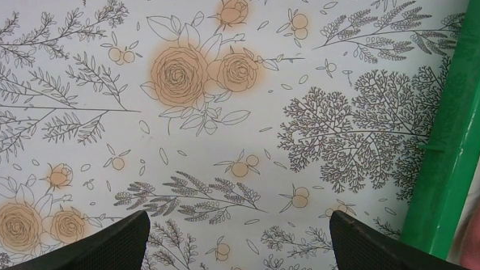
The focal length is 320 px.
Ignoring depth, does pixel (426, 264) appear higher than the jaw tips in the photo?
No.
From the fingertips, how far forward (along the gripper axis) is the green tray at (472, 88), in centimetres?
5.0 centimetres.
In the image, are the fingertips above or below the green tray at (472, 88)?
Below.
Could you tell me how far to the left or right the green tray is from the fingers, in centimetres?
11.3 centimetres to the right.
